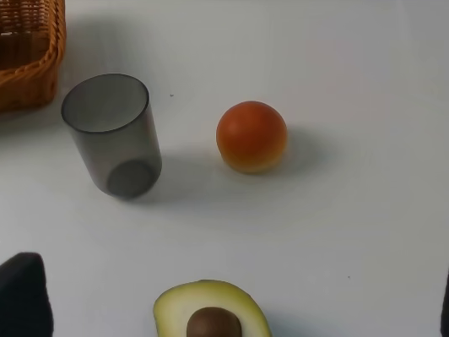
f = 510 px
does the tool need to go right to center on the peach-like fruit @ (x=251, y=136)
Yes
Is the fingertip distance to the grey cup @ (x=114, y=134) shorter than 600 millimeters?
Yes
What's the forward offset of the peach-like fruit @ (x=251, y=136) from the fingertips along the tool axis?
11.9 inches
